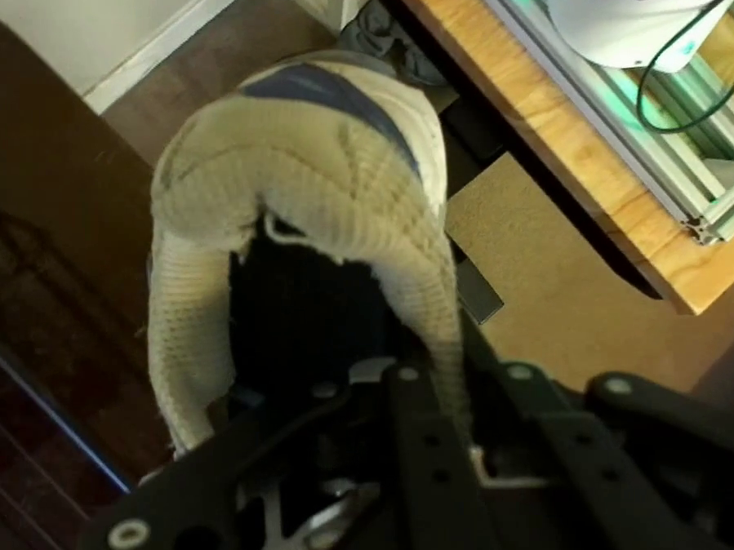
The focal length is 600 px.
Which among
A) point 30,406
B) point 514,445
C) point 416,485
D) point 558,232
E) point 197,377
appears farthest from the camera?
point 558,232

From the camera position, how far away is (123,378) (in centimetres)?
58.4

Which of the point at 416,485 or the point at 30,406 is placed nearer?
the point at 416,485

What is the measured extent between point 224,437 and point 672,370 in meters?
1.63

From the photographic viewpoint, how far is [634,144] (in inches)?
24.26

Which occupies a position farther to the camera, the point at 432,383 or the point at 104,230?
the point at 104,230

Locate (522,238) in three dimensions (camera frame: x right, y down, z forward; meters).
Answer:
(0.380, -0.089, 1.504)

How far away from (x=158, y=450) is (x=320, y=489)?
51.7 cm

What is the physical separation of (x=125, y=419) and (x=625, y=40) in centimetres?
60.2

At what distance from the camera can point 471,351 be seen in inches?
5.68

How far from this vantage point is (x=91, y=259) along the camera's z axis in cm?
59.2

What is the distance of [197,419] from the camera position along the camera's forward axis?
0.15 meters

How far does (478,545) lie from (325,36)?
1.54 m

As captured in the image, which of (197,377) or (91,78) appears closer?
(197,377)

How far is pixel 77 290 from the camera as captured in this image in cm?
58.8

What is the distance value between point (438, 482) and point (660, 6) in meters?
0.56

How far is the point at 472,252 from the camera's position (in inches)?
58.39

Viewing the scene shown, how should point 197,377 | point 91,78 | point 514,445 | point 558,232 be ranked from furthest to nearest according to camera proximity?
point 558,232
point 91,78
point 197,377
point 514,445

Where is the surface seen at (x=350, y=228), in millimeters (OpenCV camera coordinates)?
(-3, -9, 121)

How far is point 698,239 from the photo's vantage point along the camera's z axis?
2.096 feet

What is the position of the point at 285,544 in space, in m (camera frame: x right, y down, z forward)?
(-0.015, 0.049, 0.108)

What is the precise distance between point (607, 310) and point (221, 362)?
59.13 inches

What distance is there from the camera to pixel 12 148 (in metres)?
0.59
